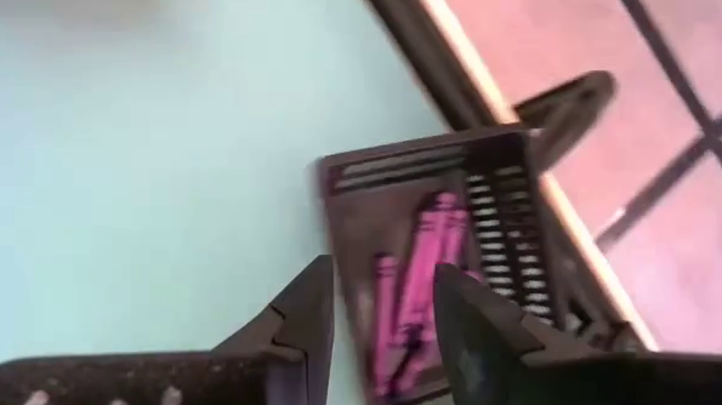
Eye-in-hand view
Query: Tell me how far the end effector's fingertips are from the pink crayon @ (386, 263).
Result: 11.8 cm
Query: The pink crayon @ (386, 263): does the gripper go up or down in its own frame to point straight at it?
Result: down
